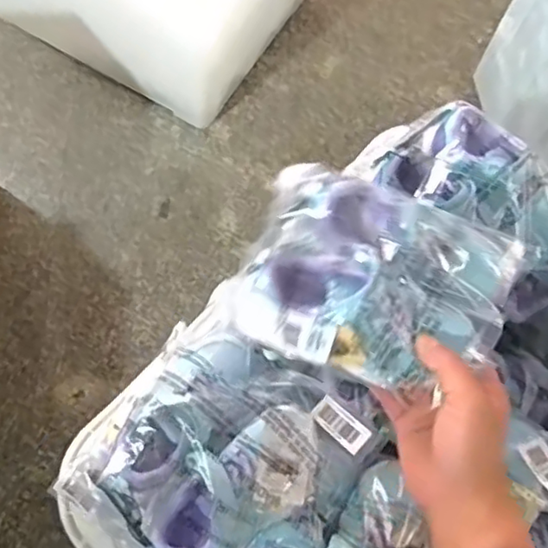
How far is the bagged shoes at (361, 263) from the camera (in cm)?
47.7
